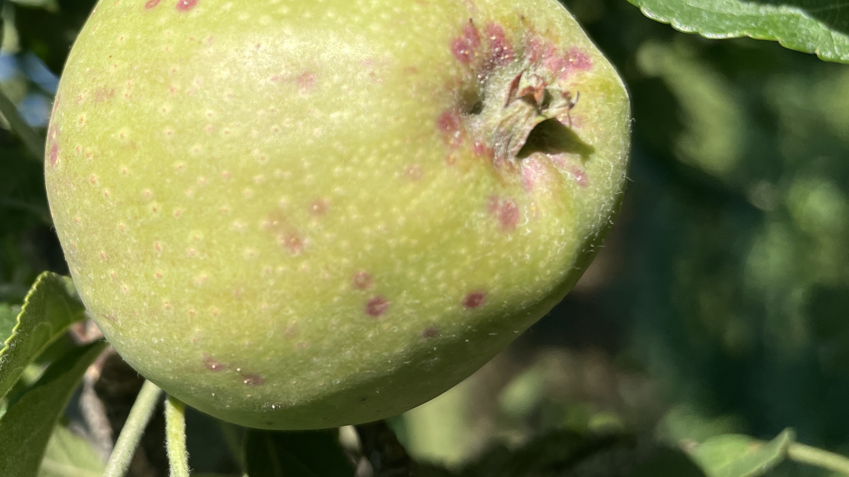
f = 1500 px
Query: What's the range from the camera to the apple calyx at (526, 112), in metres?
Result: 0.155 m
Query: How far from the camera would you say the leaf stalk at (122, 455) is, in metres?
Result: 0.176 m
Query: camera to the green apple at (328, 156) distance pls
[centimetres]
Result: 14.5 cm
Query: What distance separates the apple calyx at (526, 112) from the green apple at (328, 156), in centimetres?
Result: 2.4 cm
